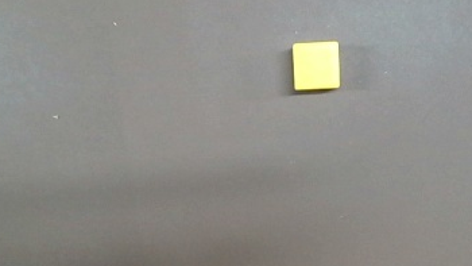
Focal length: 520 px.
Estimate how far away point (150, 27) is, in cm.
61.0
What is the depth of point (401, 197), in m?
0.639
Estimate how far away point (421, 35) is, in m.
0.599
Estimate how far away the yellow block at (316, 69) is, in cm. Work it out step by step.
Actual span ~ 5.2 cm
Endpoints: (315, 42), (317, 89)
Span in the image = sqrt((317 - 315)**2 + (89 - 42)**2) = 47 px
Depth = focal length * actual span / span in the image = 520 * 5.2 / 47 = 57.5 cm
